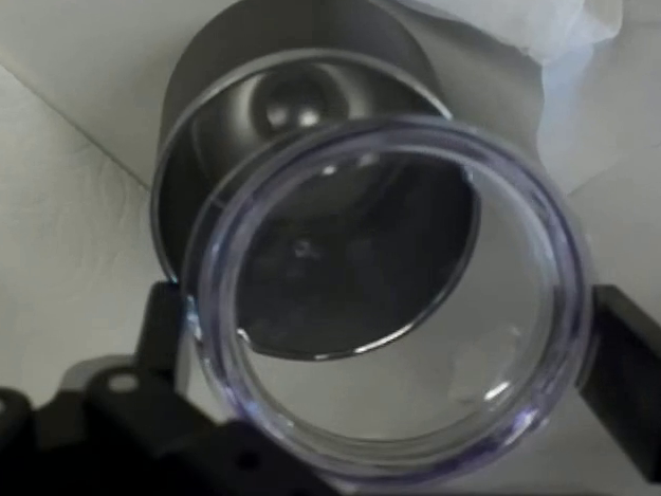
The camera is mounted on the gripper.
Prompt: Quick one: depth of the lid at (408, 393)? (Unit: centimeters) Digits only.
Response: 34.5

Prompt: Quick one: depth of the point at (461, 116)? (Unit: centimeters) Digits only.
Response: 29.5

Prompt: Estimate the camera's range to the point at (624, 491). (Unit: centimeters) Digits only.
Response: 39.3

